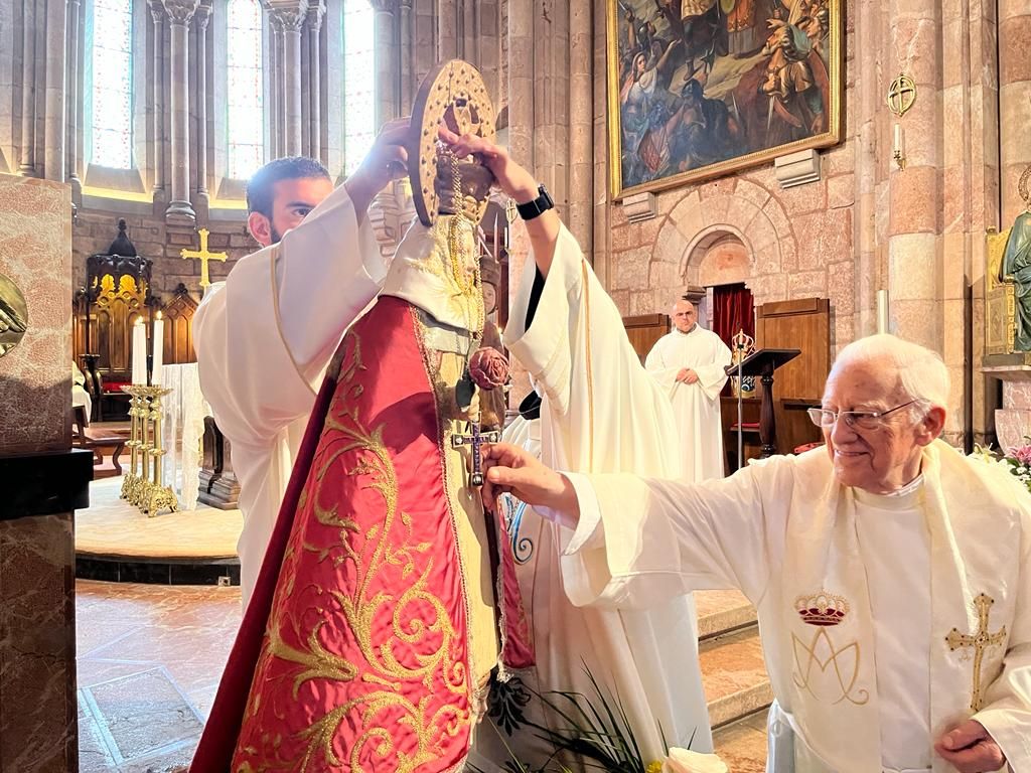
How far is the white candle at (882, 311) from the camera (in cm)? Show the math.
Edges: (882, 289), (882, 333)
Real size: about 23.8 cm
Size in the image = 333 - 289 = 44 px
Focal length: about 750 px
Distance = focal length * real size / size in the image = 750 * 23.8 / 44 = 405.7 cm
